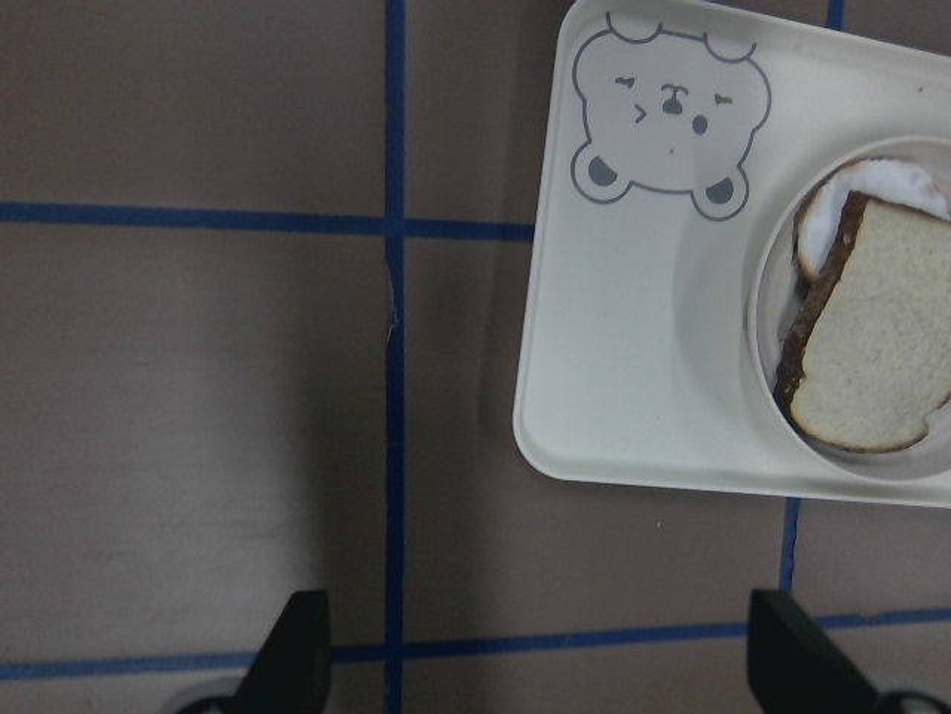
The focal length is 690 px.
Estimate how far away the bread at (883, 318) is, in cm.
36.6
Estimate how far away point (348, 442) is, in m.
0.370
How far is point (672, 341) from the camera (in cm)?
39.3
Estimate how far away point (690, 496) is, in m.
0.409
